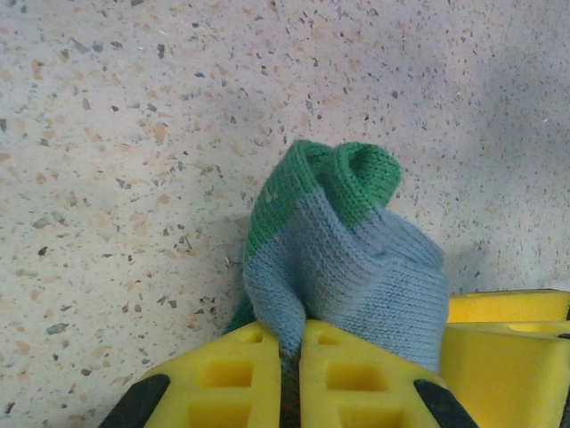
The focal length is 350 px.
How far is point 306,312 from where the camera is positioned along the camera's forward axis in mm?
87

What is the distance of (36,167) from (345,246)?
79mm

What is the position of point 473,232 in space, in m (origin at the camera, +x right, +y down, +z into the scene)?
(0.105, 0.010, 0.192)

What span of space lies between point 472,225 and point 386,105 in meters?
0.09

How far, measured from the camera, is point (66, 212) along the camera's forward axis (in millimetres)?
90

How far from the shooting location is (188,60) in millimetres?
108

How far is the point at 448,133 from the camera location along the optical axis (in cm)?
18.1

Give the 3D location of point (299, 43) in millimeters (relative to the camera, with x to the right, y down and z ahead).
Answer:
(6, -65, 131)

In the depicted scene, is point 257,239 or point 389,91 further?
point 389,91

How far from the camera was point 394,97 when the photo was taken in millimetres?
159

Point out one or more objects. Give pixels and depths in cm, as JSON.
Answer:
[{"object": "grey-blue sock", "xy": [347, 259], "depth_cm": 7.8}]

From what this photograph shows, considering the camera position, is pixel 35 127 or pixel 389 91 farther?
pixel 389 91

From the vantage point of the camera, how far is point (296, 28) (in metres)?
0.13

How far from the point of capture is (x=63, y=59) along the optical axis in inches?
3.54

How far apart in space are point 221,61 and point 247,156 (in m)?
0.03

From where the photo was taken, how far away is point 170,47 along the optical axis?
0.10 metres

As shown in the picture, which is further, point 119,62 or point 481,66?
point 481,66

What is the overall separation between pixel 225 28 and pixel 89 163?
63mm
